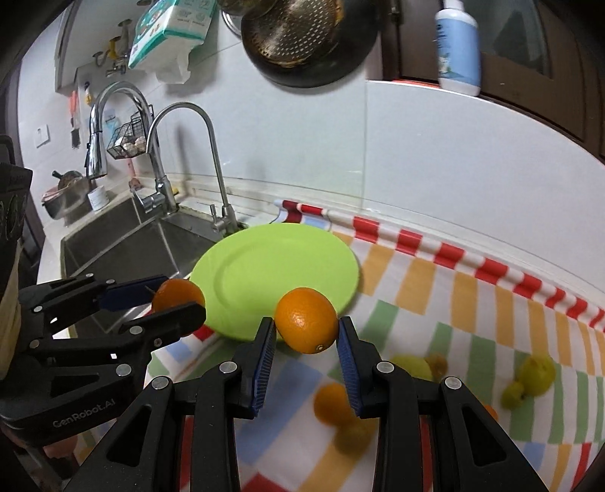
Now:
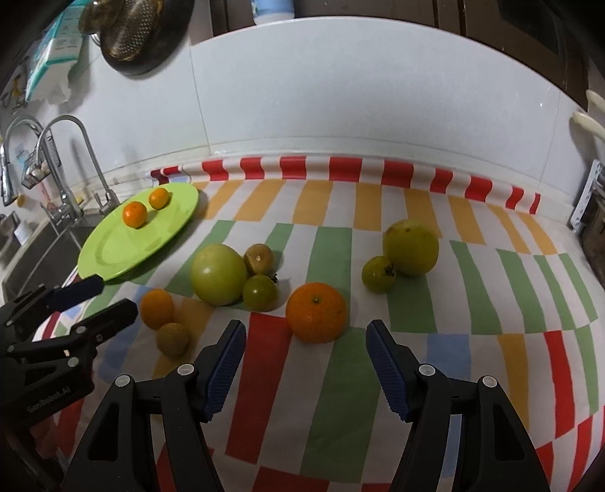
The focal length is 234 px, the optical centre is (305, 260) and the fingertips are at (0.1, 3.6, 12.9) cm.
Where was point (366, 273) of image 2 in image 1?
[508, 393]
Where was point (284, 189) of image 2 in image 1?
[439, 279]
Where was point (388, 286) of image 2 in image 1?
[517, 406]
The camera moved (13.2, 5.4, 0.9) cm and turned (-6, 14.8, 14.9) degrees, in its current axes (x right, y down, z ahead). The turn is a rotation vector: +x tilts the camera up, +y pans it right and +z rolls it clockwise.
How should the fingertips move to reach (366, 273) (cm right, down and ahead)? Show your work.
In image 1: (508, 393)
Lens distortion: too large to triangulate
Depth ~ 17.9 cm
Right of the camera = (x - centre x) * depth / focal length = (366 - 305) * 17.9 / 234 = 4.7 cm
Down from the camera = (y - centre y) * depth / focal length = (273 - 260) * 17.9 / 234 = 1.0 cm
Offset = (right, down, depth) - fingertips = (4.7, 1.0, 17.9) - (0.1, 3.6, 12.9) = (4.6, -2.6, 5.0) cm
Between the fingers? no
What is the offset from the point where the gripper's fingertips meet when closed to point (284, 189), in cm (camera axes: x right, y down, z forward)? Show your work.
In image 1: (439, 279)
Lens distortion: too large to triangulate
Depth ~ 31.5 cm
Right of the camera ~ -3.0 cm
Down from the camera ~ -9.9 cm
Offset = (right, down, depth) - fingertips = (-3.0, -9.9, 31.5) - (0.1, 3.6, 12.9) = (-3.1, -13.5, 18.6) cm
Between the fingers? no
